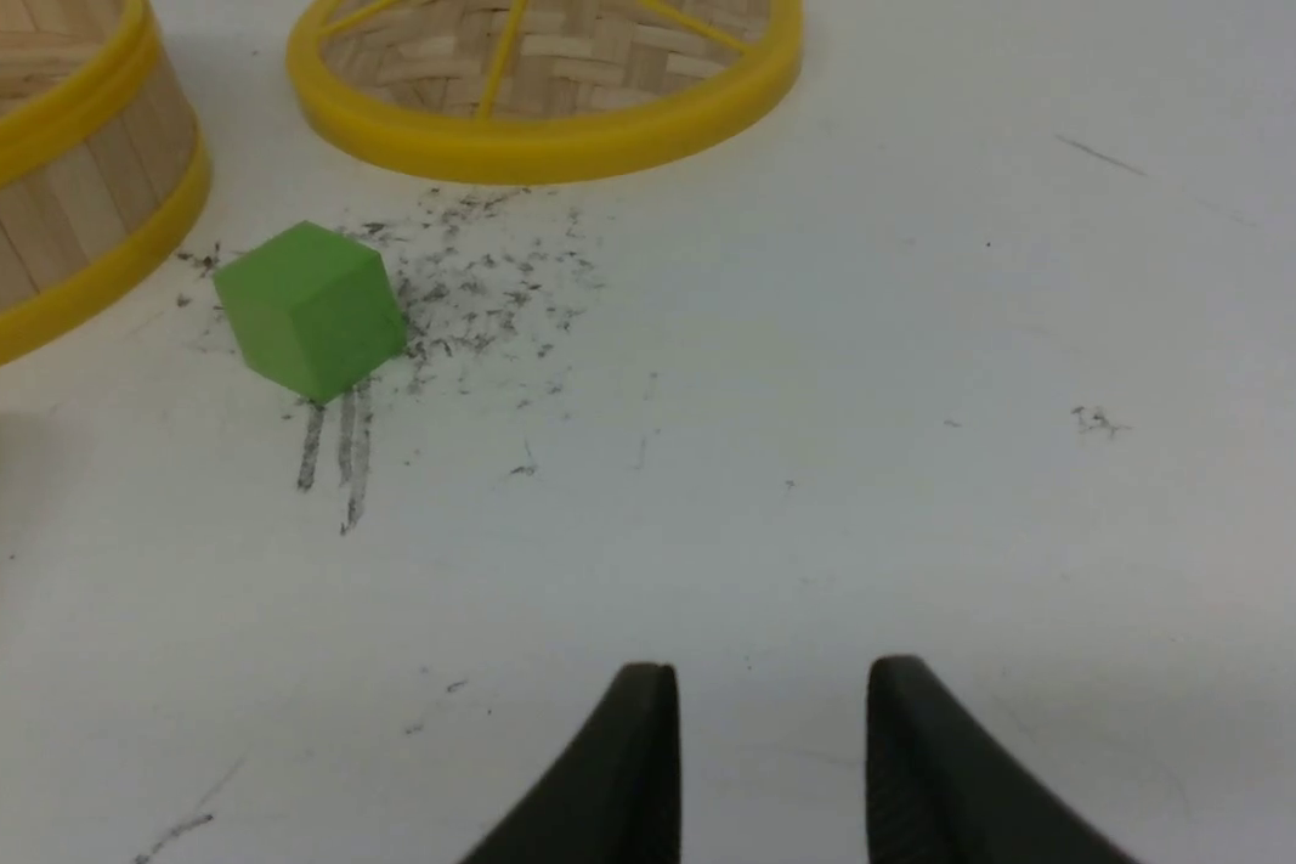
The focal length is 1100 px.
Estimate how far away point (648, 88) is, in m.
0.423
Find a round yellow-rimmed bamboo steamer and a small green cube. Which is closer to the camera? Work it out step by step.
Round yellow-rimmed bamboo steamer: at (514, 92), depth ~ 41.7 cm
Small green cube: at (315, 317), depth ~ 31.3 cm
Depths: 31.3 < 41.7
Closer to the camera: small green cube
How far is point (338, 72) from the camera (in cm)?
44.0
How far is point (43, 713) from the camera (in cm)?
25.5
